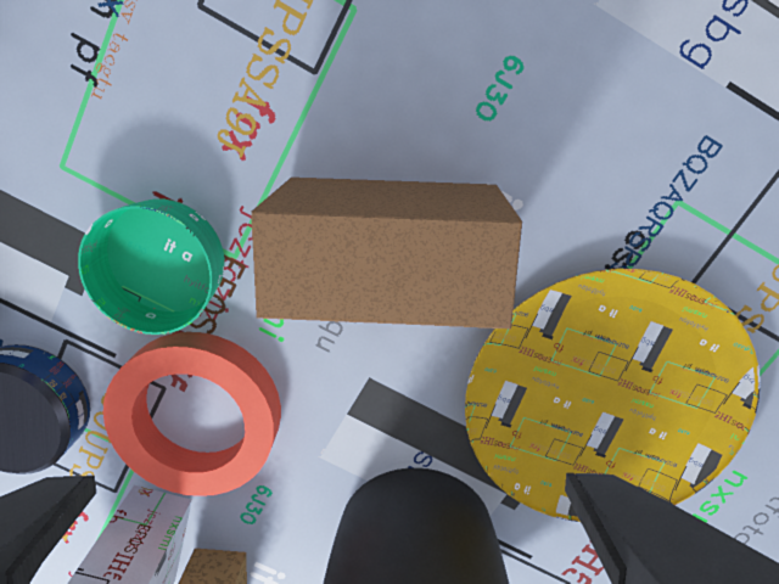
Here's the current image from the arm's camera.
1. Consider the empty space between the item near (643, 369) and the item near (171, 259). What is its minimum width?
roughly 16.9 centimetres
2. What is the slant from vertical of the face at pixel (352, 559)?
roughly 1°
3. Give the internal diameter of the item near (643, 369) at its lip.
roughly 18.6 centimetres
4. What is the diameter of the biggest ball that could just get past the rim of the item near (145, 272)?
roughly 7.7 centimetres
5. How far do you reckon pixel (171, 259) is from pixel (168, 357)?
roughly 6.2 centimetres
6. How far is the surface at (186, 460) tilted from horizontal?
roughly 90°
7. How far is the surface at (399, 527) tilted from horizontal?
roughly 88°
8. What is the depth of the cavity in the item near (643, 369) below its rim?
roughly 1.1 centimetres
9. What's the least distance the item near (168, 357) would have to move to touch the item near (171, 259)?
roughly 1.3 centimetres
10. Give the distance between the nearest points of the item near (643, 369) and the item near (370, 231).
roughly 2.7 centimetres
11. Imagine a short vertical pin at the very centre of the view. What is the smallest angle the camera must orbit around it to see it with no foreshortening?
roughly 70°
